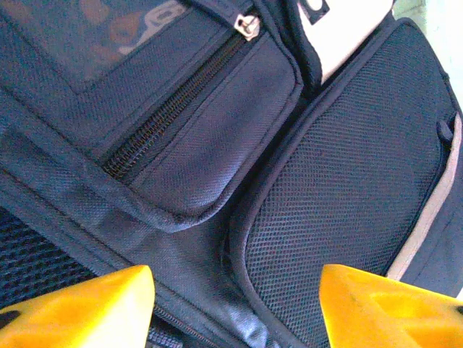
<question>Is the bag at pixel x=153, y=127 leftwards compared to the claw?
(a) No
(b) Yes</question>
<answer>(b) Yes</answer>
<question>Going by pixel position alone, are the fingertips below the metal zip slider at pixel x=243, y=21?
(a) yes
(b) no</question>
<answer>(a) yes</answer>
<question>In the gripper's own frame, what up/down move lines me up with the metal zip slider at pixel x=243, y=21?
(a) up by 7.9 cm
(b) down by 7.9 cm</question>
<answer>(a) up by 7.9 cm</answer>
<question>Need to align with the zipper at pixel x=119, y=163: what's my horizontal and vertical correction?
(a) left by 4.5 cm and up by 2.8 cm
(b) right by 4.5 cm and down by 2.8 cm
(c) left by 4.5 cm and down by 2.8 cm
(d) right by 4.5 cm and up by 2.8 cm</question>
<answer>(a) left by 4.5 cm and up by 2.8 cm</answer>
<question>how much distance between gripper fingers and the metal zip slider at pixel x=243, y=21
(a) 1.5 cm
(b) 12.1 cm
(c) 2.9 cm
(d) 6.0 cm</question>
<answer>(b) 12.1 cm</answer>
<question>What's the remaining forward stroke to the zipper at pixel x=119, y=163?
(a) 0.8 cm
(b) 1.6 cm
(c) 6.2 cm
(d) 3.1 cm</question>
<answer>(d) 3.1 cm</answer>
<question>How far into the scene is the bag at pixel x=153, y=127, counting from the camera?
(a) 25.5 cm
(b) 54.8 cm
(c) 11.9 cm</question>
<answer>(c) 11.9 cm</answer>
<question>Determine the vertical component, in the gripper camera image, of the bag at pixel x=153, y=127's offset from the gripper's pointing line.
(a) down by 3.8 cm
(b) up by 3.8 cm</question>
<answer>(b) up by 3.8 cm</answer>
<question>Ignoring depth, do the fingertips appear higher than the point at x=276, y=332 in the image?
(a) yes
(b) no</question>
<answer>(a) yes</answer>
